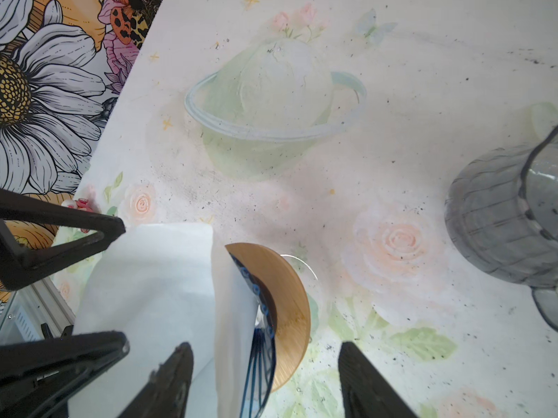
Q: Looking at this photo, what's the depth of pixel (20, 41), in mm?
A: Its depth is about 361 millimetres.
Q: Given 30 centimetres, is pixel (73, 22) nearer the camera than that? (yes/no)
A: no
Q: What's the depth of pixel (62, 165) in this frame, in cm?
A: 46.7 centimetres, roughly.
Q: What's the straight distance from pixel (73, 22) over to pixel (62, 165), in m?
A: I get 0.245 metres.
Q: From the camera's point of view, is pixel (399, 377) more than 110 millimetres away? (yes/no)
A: yes
